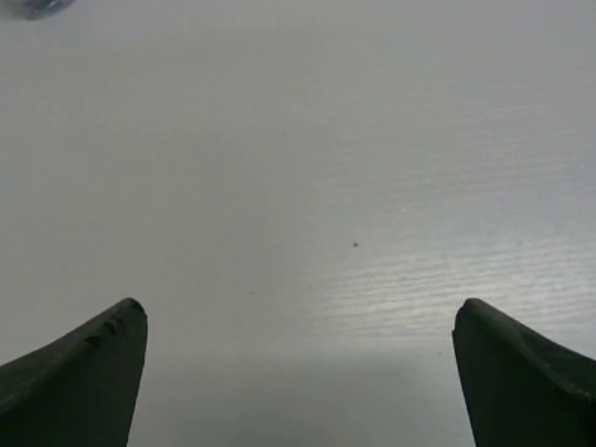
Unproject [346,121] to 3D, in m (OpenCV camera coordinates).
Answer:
(0.025, -0.052, 0.302)

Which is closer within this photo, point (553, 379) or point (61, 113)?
point (553, 379)

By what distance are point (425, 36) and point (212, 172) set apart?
0.132 metres

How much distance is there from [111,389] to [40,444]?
32mm

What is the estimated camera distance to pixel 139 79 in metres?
0.321

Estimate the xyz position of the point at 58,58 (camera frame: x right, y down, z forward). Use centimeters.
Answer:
(-13.5, -9.3, 33.0)

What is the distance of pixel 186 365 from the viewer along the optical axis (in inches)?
11.21

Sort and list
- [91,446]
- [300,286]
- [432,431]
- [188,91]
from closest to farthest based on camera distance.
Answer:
[91,446]
[432,431]
[300,286]
[188,91]

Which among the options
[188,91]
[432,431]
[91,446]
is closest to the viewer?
[91,446]

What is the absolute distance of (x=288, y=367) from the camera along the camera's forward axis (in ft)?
0.914

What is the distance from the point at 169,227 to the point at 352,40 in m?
0.137

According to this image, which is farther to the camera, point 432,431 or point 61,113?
point 61,113

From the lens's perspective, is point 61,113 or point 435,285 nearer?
point 435,285

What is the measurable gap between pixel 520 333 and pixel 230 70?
24.0 cm

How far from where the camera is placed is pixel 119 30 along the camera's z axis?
0.329 metres

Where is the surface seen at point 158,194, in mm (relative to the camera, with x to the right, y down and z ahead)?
(-72, -15, 305)

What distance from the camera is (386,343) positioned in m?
0.275

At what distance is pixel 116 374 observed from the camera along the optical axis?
0.126 metres

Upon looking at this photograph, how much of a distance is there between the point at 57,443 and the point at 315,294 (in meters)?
0.194

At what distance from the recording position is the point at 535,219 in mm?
279

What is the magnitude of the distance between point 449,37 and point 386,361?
6.65 inches

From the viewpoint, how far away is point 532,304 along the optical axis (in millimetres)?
271

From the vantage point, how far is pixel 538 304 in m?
0.271
